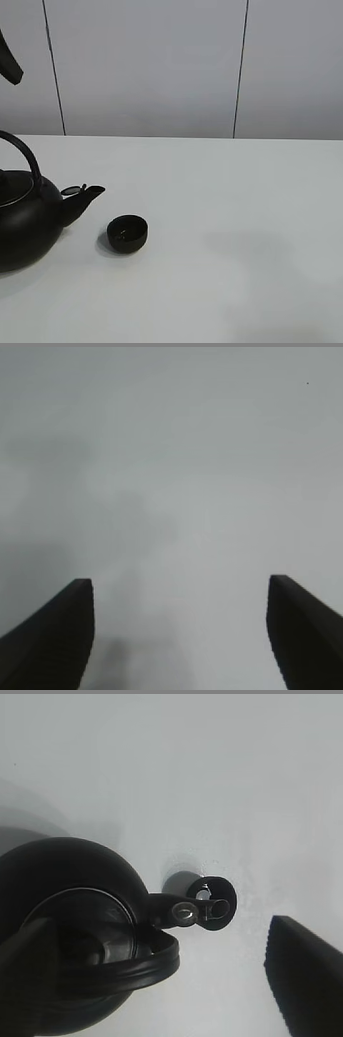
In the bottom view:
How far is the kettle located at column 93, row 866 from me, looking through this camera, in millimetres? About 239 mm
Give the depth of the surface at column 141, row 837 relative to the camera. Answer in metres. About 0.346 m
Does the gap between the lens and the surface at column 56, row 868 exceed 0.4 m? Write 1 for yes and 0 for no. 0
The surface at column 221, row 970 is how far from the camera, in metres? About 0.386 m
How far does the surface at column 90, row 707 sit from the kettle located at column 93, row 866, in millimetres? About 147 mm
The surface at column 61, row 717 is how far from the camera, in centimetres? About 31.4 cm
